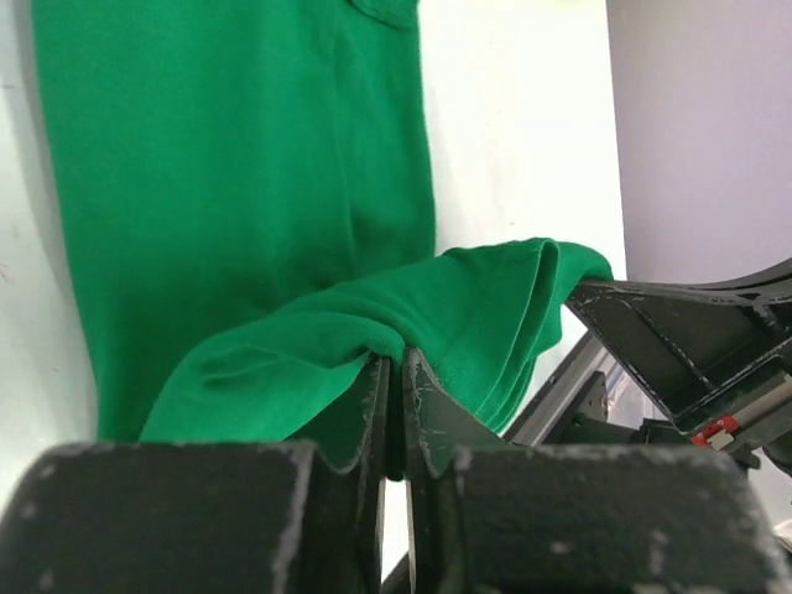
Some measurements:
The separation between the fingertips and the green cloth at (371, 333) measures 1.3 centimetres.
